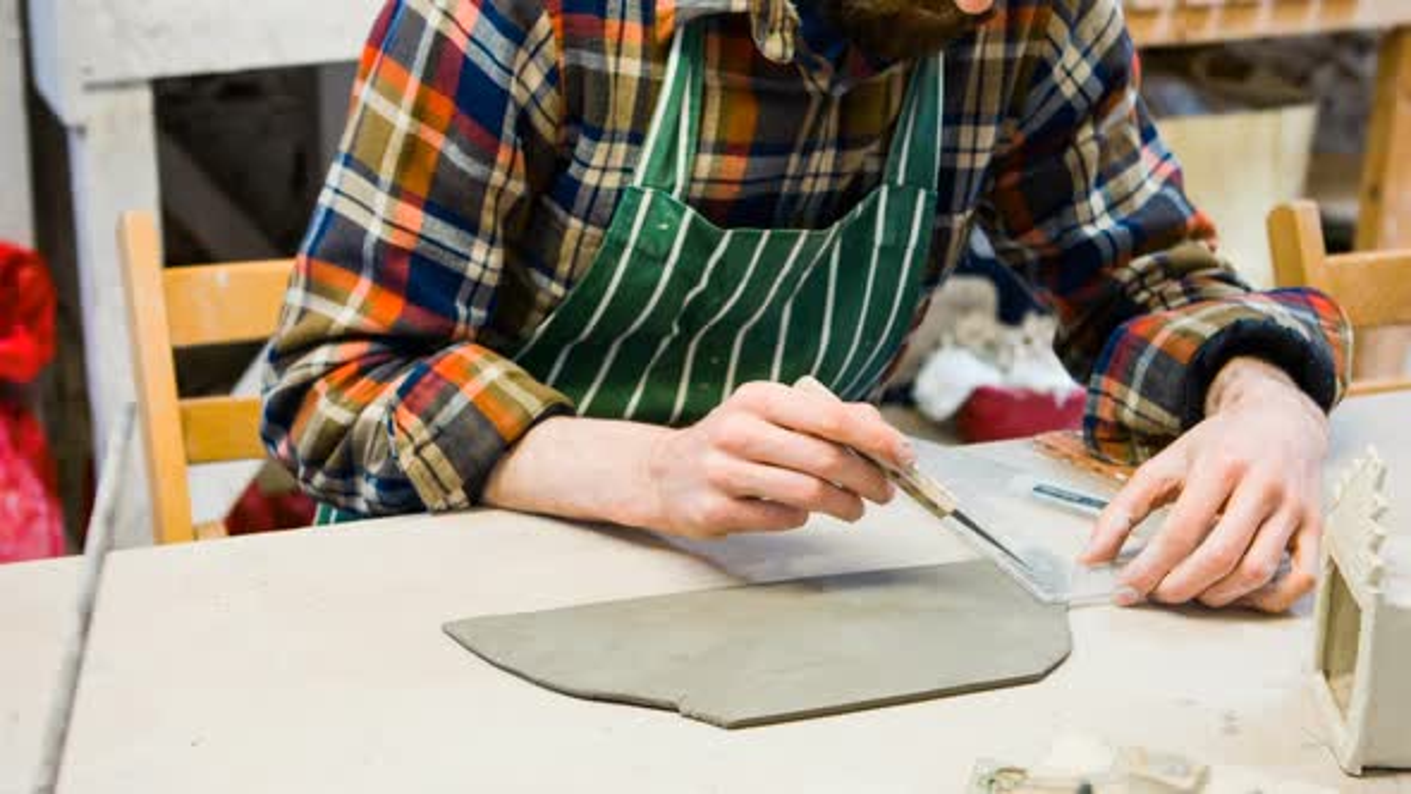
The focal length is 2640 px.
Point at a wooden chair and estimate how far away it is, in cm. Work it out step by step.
Position in the image: (156, 371)
Edge pixels: (154, 218), (185, 541)
Apparent size = √((185 − 154)² + (541 − 218)²) = 324 px
Physical size ≈ 21.7 cm
Depth = focal length × physical size ÷ apparent size = 2640 × 21.7 ÷ 324 = 176.8 cm
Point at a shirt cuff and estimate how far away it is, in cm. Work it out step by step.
Position in the image: (1196, 352)
Edge pixels: (1089, 407), (1342, 316)
Apparent size = √((1342 − 1089)² + (407 − 316)²) = 269 px
Physical size ≈ 16.5 cm
Depth = focal length × physical size ÷ apparent size = 2640 × 16.5 ÷ 269 = 161.9 cm
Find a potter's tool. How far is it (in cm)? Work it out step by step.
Position in the image: (926, 491)
Edge pixels: (795, 383), (1027, 570)
Apparent size = √((1027 − 795)² + (570 − 383)²) = 298 px
Physical size ≈ 15.7 cm
Depth = focal length × physical size ÷ apparent size = 2640 × 15.7 ÷ 298 = 139.1 cm
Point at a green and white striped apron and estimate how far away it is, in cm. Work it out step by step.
Position in the image: (737, 283)
Edge pixels: (321, 512), (933, 187)
Apparent size = √((933 − 321)² + (512 − 187)²) = 693 px
Physical size ≈ 43.1 cm
Depth = focal length × physical size ÷ apparent size = 2640 × 43.1 ÷ 693 = 164.2 cm
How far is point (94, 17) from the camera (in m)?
2.20
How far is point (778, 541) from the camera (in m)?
1.49
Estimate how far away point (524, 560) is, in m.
1.46
